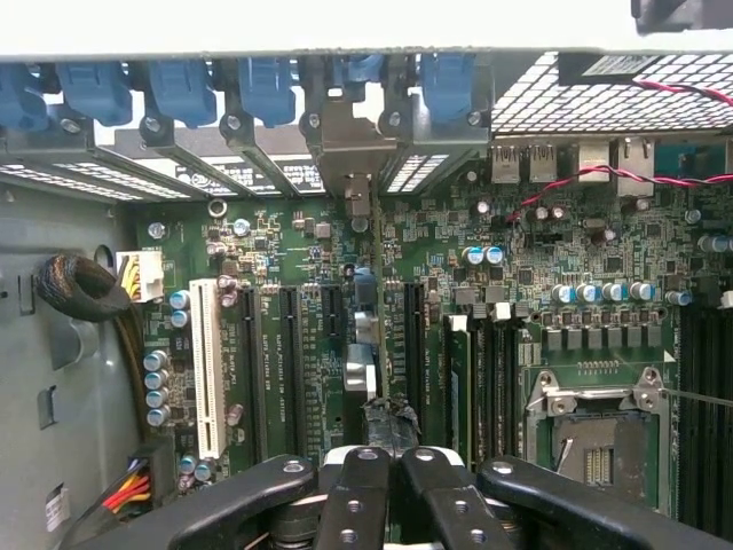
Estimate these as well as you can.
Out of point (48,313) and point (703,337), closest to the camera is point (48,313).
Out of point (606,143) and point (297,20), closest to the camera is point (297,20).
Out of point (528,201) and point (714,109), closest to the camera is point (714,109).
